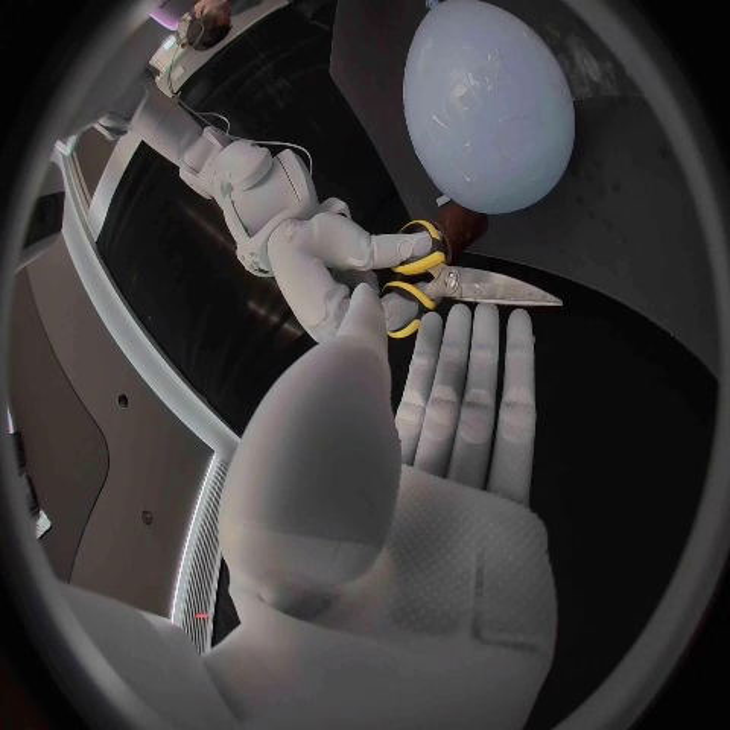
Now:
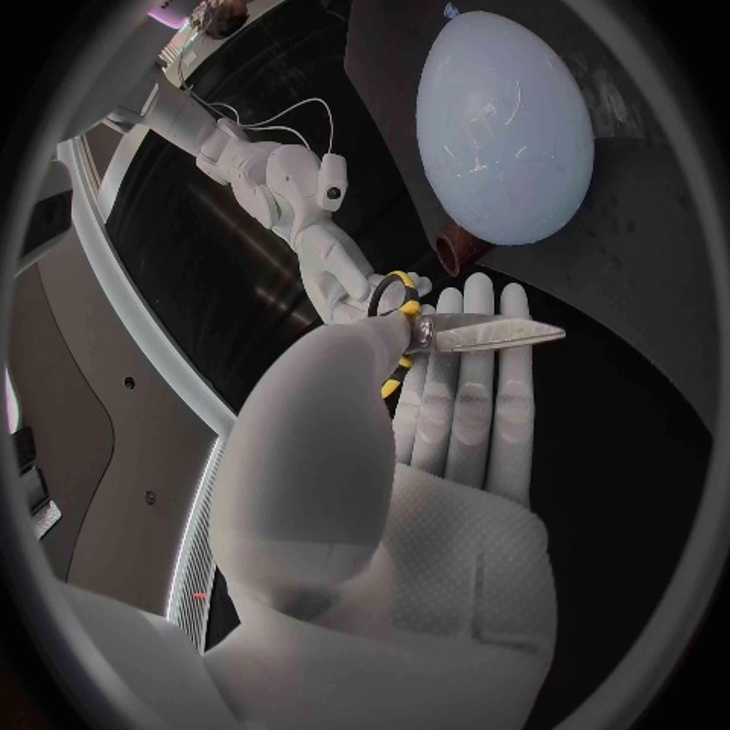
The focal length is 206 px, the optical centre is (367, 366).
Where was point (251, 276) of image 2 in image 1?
[242, 288]
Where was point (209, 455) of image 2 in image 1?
[205, 472]
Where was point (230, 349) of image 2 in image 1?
[223, 364]
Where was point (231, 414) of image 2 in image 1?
[228, 429]
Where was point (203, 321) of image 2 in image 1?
[194, 337]
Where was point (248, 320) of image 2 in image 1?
[240, 333]
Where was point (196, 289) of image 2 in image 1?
[187, 305]
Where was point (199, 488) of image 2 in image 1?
[197, 508]
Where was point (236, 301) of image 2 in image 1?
[227, 315]
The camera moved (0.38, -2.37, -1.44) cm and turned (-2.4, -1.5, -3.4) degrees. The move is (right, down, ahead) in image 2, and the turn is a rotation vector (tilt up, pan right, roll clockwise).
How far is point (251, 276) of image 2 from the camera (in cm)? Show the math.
Same point in image 1: (242, 288)
Lens distortion: too large to triangulate
Depth by eye ≈ 105.6 cm
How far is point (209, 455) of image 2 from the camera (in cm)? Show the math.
Same point in image 1: (205, 472)
Lens distortion: too large to triangulate
Depth by eye ≈ 119.0 cm
